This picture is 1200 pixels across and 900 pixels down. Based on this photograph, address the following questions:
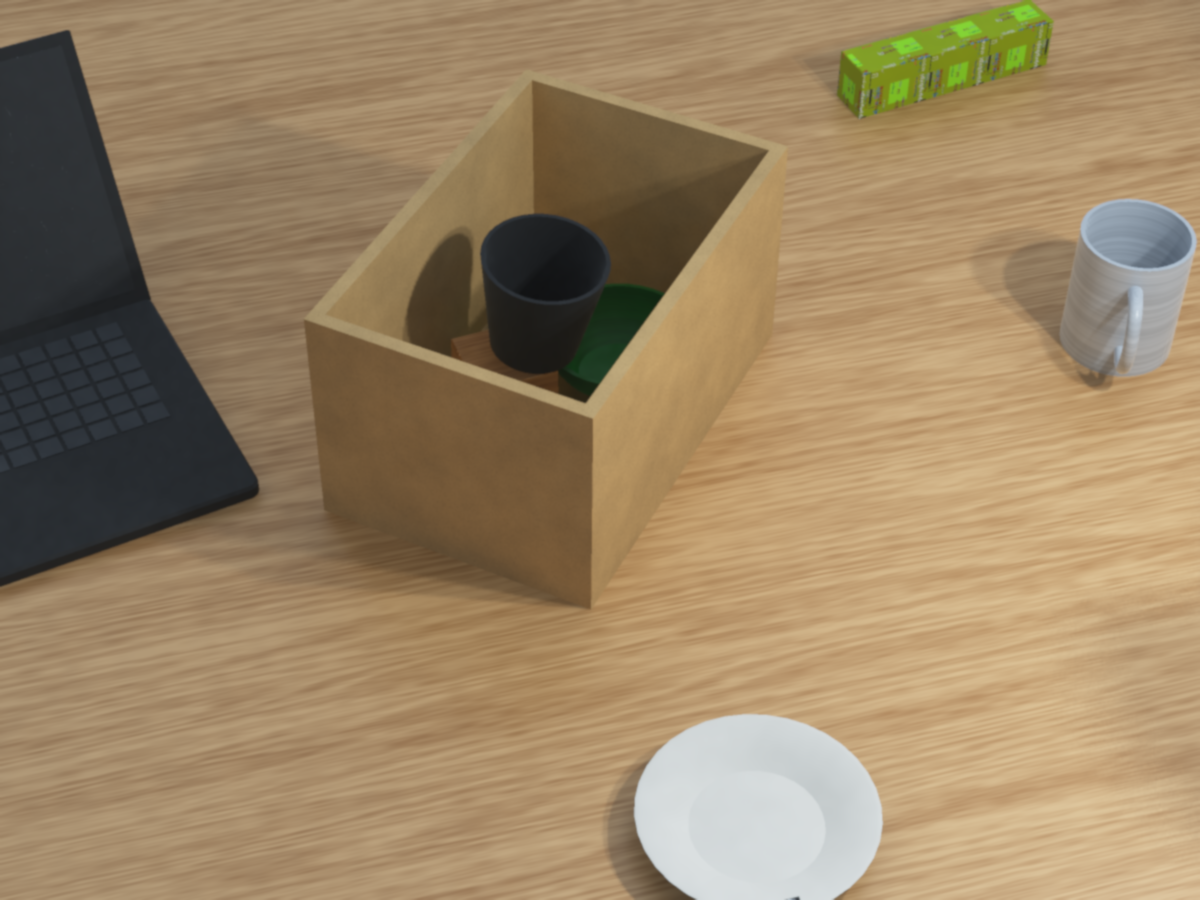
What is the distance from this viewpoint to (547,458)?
1.39 metres

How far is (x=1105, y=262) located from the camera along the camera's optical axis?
5.159 ft

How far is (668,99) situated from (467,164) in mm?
373

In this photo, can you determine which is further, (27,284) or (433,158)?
(433,158)

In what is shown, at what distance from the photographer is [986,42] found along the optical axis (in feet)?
6.10

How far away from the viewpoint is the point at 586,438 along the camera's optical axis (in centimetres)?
136.2

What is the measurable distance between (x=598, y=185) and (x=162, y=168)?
38.3cm

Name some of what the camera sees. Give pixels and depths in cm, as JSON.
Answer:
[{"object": "box", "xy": [944, 58], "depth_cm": 184.9}, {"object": "plate", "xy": [758, 811], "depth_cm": 134.9}]

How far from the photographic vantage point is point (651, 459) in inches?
58.40

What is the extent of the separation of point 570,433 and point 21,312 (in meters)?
0.48

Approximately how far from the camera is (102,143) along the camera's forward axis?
163.2 centimetres

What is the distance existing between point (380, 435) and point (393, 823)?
254 millimetres

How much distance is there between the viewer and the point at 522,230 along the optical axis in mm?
1528

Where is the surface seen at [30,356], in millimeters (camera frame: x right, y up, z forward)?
(-405, 66, 1617)

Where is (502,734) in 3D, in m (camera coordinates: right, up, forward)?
(-0.060, -0.174, 1.393)

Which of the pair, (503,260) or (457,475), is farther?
(503,260)

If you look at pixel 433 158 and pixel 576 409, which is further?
pixel 433 158

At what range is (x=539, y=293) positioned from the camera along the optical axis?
61.56 inches
